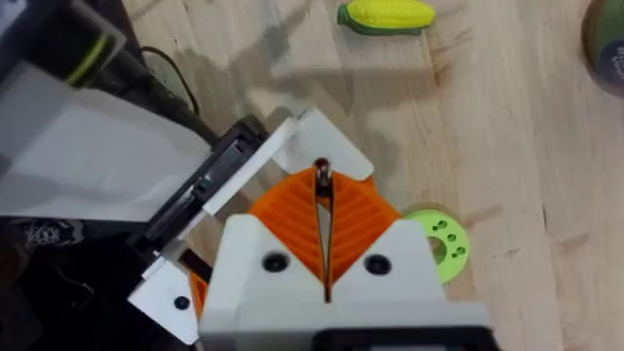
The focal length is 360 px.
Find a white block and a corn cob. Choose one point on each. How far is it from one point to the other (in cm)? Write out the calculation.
White block: at (312, 146), depth ≈ 21.0 cm
Corn cob: at (384, 15), depth ≈ 32.5 cm
Difference in the image plane ≈ 14.3 cm
Depth difference = 32.5 − 21.0 = 11.5 cm
Straight-line distance = √(difference in the image plane² + depth difference²) = √(14.3² + 11.5²) = 18.4 cm
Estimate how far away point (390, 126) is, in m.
0.380
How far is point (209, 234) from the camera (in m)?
0.413
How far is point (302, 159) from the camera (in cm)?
21.1
